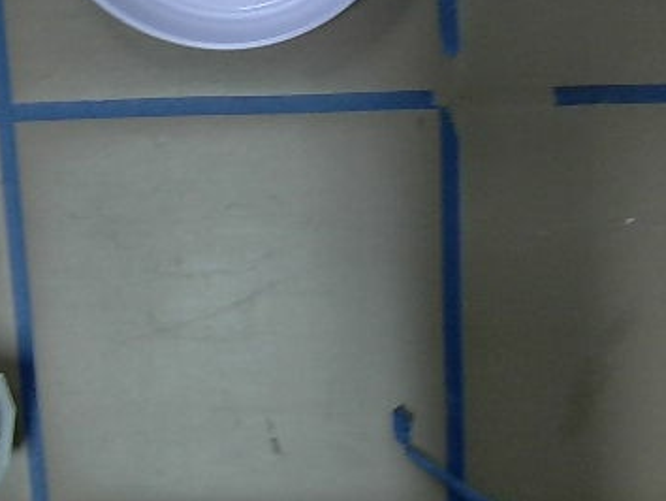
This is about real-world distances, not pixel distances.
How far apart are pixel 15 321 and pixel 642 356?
0.353 meters

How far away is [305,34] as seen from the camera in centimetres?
45.9

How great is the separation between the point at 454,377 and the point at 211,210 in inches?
6.52

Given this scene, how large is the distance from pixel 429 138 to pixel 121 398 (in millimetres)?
229

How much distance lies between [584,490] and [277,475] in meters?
0.177

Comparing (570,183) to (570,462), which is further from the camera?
(570,462)

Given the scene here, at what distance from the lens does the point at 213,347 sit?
49.7 cm

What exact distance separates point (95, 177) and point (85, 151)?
15mm

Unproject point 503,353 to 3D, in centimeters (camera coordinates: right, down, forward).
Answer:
(9.6, 5.7, 49.2)

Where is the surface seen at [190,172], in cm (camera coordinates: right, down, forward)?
(-7.8, -4.3, 47.6)

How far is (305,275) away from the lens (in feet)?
1.595

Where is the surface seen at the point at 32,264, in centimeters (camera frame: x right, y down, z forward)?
(-16.8, 0.8, 49.0)

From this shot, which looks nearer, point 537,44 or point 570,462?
point 537,44

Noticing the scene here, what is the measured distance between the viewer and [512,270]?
0.482m

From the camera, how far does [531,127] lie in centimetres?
46.5

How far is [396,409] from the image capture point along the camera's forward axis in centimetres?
49.8

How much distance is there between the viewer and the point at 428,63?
46.0 cm

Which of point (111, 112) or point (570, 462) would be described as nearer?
point (111, 112)

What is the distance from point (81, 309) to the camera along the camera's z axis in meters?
0.495

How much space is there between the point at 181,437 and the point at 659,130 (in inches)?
12.49

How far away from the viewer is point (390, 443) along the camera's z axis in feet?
1.658
